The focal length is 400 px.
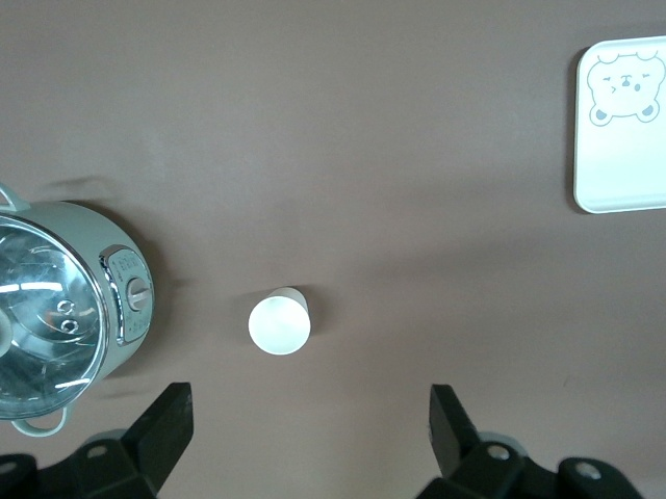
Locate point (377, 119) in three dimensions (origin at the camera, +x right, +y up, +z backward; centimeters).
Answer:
(5.5, 18.1, -53.8)

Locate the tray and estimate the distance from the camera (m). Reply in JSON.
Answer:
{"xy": [623, 125], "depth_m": 0.540}

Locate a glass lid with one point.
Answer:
(62,303)

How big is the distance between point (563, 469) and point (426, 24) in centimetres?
55.0

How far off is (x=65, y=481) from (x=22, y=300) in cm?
53.6

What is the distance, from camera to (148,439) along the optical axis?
0.12 metres

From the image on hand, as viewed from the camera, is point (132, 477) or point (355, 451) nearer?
point (132, 477)

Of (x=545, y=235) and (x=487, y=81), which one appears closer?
(x=487, y=81)

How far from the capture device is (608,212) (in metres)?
0.56

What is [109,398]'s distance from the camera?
1.999ft

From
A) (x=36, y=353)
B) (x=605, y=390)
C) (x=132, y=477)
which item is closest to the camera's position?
(x=132, y=477)

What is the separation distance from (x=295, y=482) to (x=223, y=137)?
53.7cm

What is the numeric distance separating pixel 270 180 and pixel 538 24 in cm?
40.6

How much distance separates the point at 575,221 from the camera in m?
0.57

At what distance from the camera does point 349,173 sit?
21.69 inches

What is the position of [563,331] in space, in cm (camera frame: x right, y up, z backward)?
(33.8, -11.5, -59.6)

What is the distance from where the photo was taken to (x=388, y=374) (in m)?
0.61

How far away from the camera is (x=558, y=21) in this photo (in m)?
0.52

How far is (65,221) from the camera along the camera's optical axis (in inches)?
18.08
